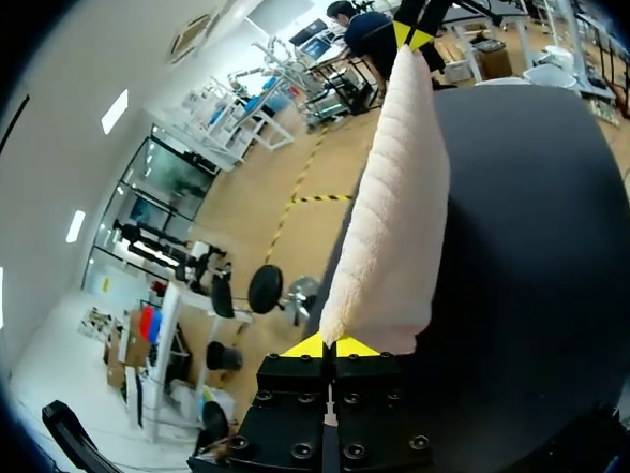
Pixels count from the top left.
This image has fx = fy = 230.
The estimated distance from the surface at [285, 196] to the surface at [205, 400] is 2.13 m.
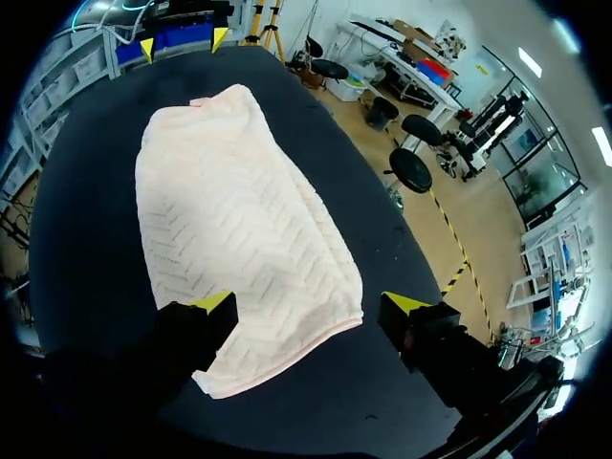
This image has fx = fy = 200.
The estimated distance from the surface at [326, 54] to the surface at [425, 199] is 1.98 m.
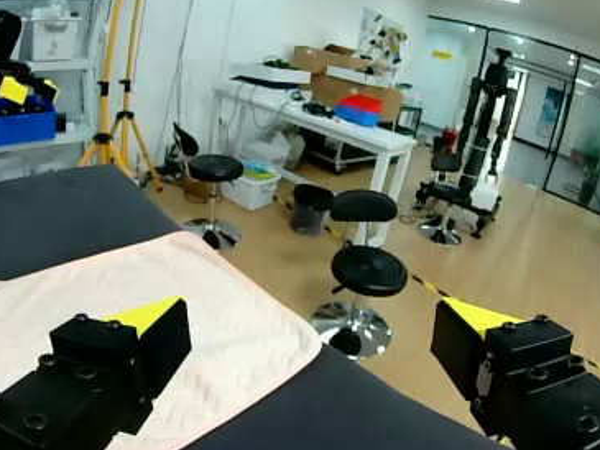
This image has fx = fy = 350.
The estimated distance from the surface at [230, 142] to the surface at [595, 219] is 4.52 m.
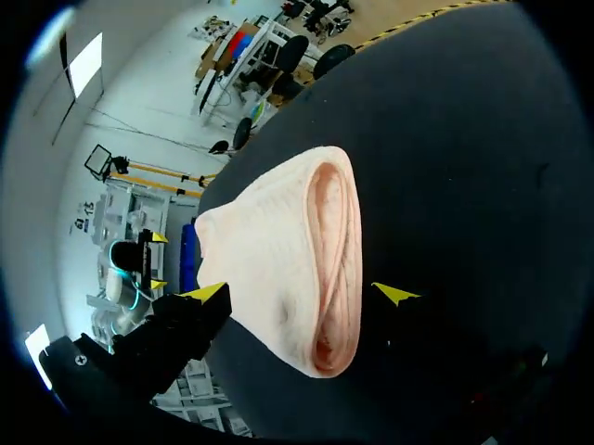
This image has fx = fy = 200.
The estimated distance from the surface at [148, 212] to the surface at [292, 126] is 2.10 m.
